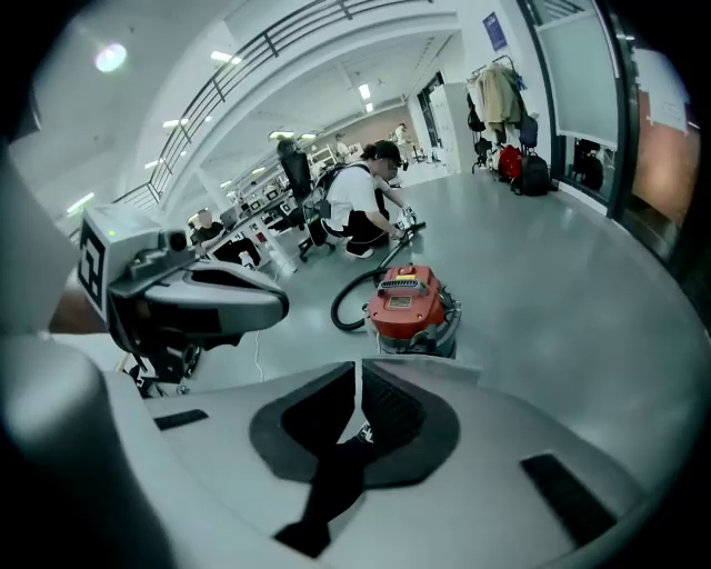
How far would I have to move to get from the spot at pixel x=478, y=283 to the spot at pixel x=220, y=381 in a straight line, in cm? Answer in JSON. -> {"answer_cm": 205.9}
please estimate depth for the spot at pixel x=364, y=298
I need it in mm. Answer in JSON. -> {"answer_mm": 1165}
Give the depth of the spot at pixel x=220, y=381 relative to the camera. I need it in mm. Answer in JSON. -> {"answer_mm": 1064}
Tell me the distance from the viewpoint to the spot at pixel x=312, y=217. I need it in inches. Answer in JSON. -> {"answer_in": 52.4}
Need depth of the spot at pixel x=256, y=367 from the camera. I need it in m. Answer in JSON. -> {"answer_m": 1.060}
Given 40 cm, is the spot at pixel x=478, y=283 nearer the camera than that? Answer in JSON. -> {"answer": false}
